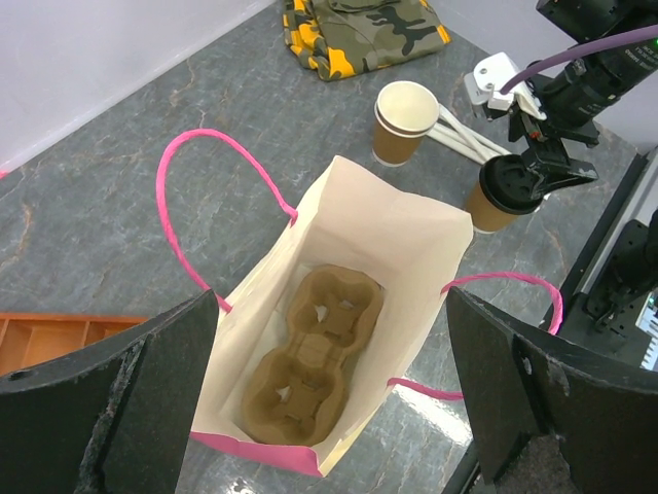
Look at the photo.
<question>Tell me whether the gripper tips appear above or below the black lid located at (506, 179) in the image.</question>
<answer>below</answer>
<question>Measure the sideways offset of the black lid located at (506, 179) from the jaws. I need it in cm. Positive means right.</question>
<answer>22.5</answer>
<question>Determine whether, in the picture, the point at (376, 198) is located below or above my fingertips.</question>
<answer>above</answer>
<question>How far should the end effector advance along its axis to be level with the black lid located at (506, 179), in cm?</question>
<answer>32.1</answer>
